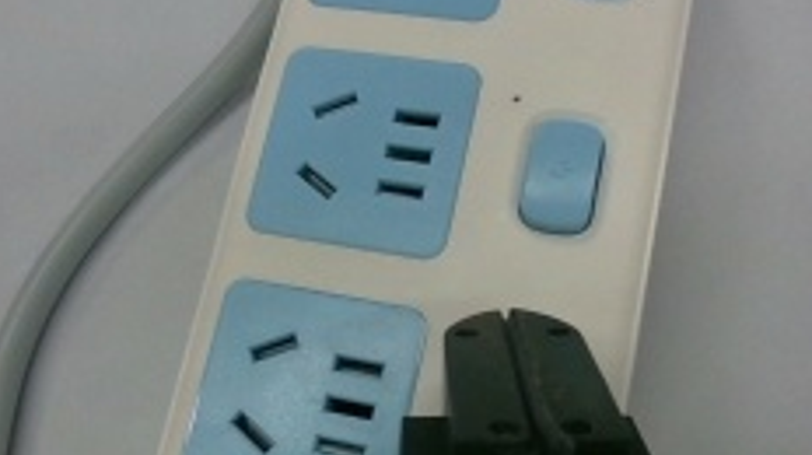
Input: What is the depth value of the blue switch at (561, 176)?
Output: 11.8 cm
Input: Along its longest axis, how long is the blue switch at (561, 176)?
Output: 1.9 cm
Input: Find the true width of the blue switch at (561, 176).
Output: 1.1 cm
